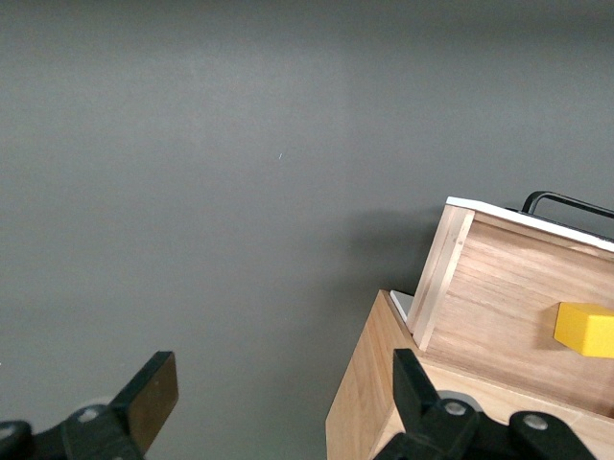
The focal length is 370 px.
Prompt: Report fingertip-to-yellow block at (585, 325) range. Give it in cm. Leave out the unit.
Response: 41.5

